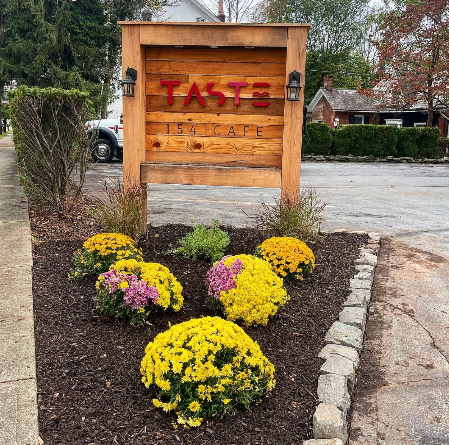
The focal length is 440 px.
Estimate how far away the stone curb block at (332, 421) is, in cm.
215.0
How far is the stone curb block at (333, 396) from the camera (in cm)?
243.9
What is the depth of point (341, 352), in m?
2.871
